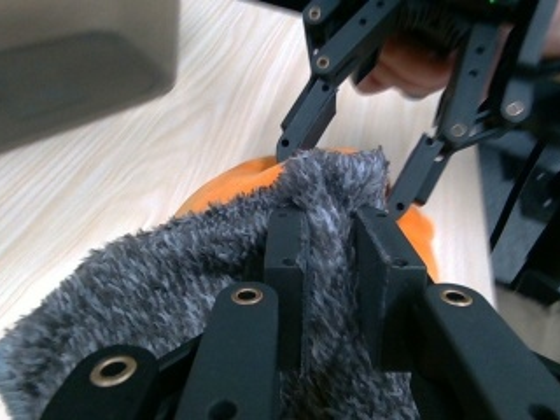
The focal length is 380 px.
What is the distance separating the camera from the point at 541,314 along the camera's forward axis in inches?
13.90

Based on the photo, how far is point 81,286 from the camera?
10.5 centimetres

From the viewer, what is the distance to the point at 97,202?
0.812 feet

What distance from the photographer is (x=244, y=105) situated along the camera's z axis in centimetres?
33.2

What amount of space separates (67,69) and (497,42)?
28.3 centimetres

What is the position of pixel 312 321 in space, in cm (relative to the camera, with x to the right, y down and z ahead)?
(0.8, 2.8, 9.5)

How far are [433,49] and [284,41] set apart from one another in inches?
10.09

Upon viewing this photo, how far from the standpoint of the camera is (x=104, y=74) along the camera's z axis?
0.967ft

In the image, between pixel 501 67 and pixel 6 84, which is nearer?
pixel 501 67

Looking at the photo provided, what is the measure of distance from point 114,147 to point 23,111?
0.062 meters

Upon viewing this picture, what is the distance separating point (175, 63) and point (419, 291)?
0.985ft

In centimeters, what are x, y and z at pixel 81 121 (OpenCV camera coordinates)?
(-14.7, -6.6, 28.7)

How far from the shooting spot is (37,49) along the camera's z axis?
28.1 centimetres

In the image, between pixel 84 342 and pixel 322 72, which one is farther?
pixel 322 72

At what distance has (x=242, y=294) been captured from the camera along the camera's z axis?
73mm

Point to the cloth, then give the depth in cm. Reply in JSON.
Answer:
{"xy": [142, 289], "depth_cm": 10.2}

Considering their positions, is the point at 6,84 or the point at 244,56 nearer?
the point at 6,84

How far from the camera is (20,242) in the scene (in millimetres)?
222
